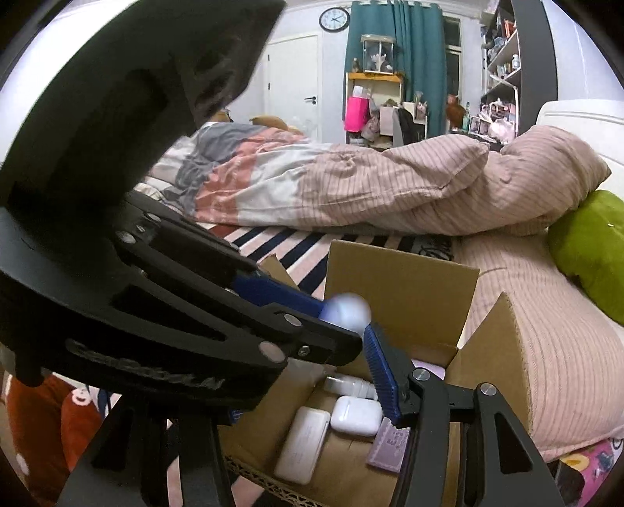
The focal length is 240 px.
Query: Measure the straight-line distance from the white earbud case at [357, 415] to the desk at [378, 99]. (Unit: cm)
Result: It comes to 285 cm.
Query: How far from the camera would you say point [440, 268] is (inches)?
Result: It's about 7 in away.
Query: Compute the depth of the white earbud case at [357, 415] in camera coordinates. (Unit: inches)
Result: It's 8 in away.
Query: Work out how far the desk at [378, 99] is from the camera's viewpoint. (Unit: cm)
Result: 212 cm.
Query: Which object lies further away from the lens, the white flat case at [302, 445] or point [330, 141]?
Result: Looks like point [330, 141].
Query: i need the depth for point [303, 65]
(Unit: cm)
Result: The depth is 231 cm.
